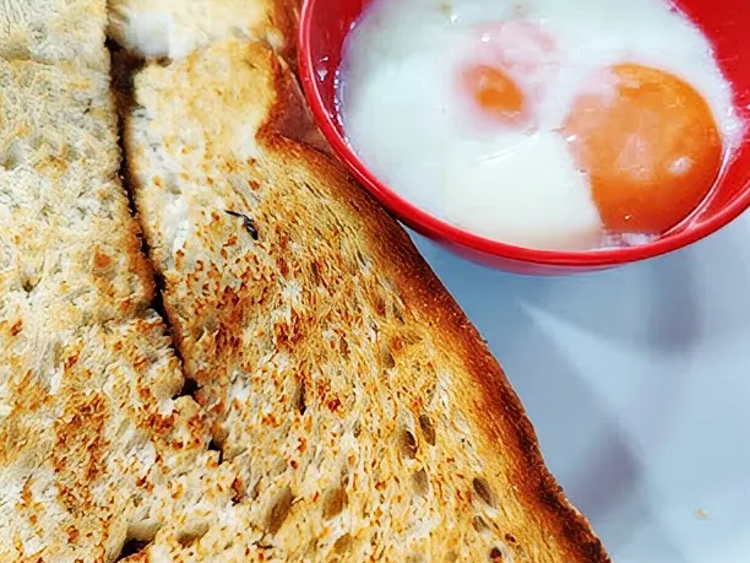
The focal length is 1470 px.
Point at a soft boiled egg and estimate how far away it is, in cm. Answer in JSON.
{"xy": [537, 97], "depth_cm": 27.2}
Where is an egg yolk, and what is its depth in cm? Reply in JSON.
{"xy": [645, 147], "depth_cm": 26.3}
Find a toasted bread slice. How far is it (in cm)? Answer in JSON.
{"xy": [338, 377], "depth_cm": 24.6}
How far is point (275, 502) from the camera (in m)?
0.240
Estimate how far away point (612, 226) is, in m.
0.263
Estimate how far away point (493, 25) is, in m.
0.278
